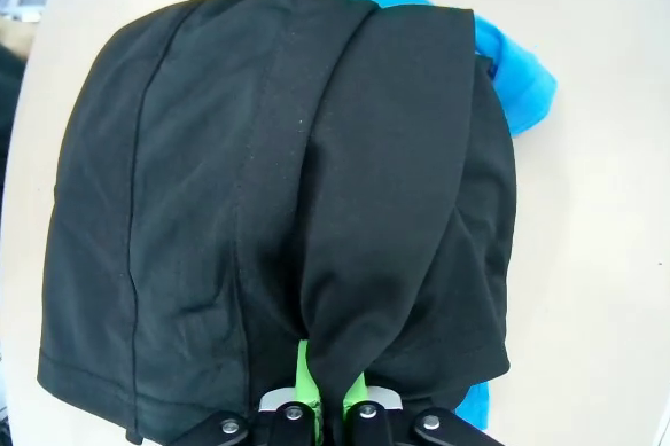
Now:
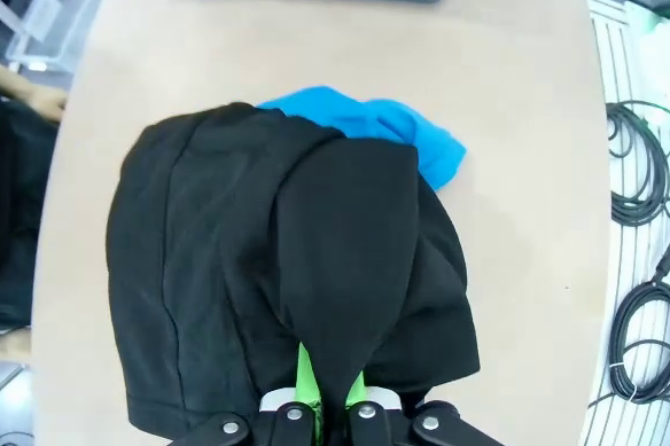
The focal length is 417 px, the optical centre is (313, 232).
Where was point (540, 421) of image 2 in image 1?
[618, 425]
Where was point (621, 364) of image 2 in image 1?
out of view
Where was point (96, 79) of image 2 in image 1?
out of view
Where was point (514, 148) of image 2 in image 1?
[606, 87]
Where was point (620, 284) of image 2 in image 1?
out of view
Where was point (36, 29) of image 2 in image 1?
out of view
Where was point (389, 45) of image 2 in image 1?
out of view
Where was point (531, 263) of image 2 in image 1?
[626, 232]
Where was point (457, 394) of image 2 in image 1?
[532, 398]
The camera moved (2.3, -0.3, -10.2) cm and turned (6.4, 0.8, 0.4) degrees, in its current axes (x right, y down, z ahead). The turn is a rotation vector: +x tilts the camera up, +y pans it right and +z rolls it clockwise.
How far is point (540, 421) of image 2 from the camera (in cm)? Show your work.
In image 1: (618, 425)
Lens distortion: too large to triangulate
Depth ≈ 33.0 cm
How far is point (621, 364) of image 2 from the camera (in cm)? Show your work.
In image 1: out of view, so can't triangulate
Depth ≈ 43.2 cm
